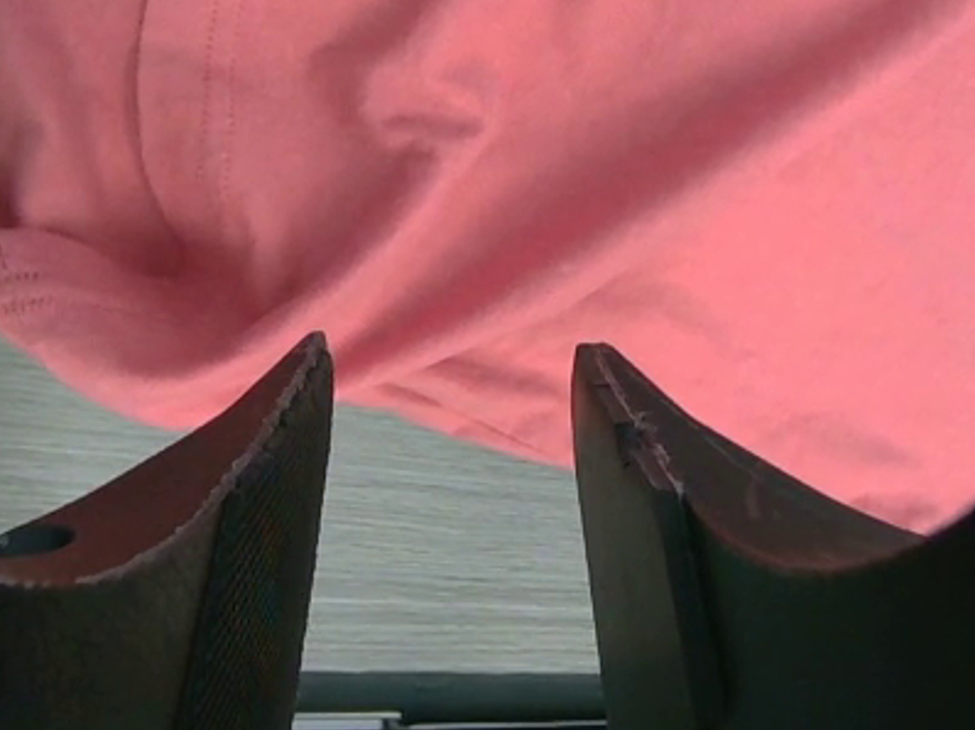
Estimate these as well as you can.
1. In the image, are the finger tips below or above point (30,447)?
above
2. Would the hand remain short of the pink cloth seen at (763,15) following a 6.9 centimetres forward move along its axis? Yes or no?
yes
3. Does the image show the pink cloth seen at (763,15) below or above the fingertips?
above
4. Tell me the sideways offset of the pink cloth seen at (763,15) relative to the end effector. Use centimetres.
8.6 centimetres right
